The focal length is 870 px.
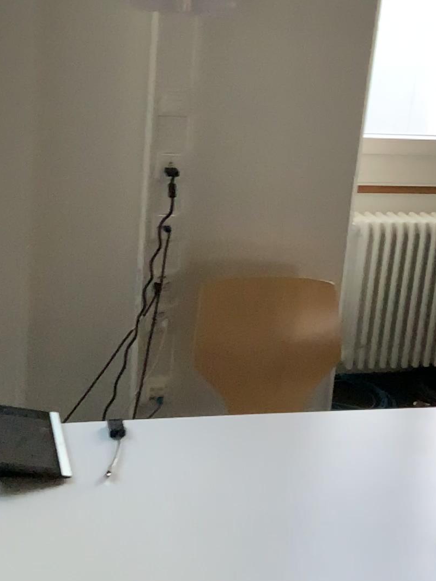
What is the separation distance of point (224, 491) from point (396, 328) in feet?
6.24

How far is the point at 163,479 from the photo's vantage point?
5.23ft

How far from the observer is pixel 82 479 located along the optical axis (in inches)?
62.0

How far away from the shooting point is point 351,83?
2.49 m

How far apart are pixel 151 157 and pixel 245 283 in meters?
0.45

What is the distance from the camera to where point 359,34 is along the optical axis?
2.45 metres

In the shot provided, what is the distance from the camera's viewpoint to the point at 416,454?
1.76m

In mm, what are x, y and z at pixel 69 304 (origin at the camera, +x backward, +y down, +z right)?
(-2553, 38, -433)

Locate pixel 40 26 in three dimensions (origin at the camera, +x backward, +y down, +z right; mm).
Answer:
(-2235, -694, -467)

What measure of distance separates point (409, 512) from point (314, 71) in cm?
137

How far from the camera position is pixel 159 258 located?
2.50 m

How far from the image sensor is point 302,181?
2584 mm

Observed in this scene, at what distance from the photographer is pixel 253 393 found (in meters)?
2.42

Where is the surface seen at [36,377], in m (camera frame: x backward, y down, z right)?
(-2.61, 0.25, -0.53)

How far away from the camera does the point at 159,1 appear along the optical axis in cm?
225
